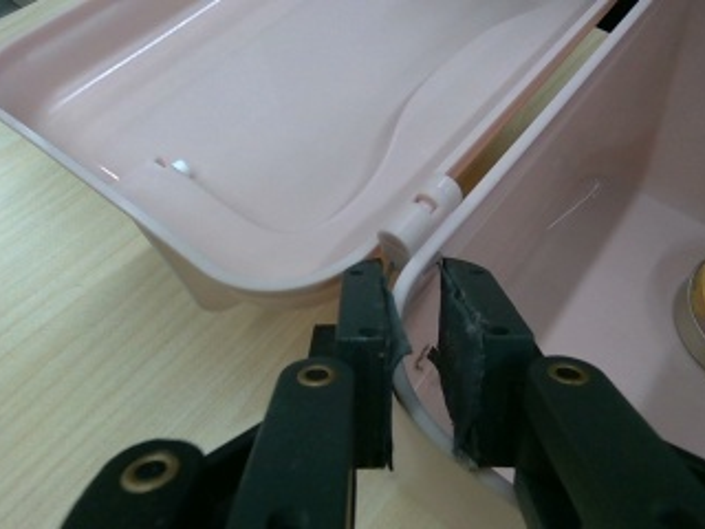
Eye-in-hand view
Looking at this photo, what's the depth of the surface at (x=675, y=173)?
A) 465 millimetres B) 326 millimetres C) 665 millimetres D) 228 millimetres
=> D
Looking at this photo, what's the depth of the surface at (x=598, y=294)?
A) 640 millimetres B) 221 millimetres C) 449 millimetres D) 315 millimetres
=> B
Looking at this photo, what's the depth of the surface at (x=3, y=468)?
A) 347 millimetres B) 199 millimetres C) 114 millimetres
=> B
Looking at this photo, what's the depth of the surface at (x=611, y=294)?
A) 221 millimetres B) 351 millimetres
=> A
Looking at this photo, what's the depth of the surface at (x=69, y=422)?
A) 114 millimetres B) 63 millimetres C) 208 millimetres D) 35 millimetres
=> C
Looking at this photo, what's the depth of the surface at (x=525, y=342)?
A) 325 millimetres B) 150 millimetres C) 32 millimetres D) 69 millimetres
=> D
